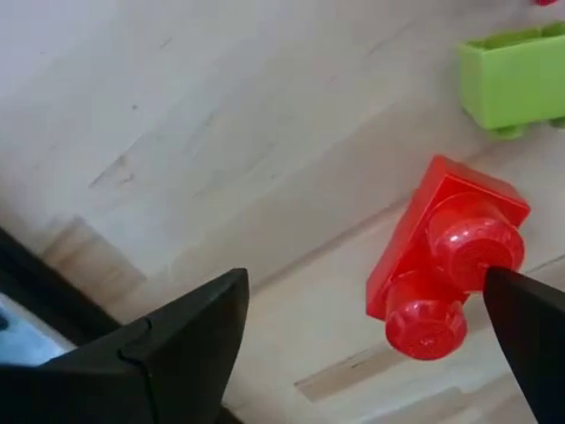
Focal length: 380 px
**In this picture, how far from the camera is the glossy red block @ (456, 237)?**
Looks like 10.5 cm.

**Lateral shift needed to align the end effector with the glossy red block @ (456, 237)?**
2.3 cm right to line up with the glossy red block @ (456, 237).

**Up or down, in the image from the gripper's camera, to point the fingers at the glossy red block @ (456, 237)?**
Up, in the camera frame.

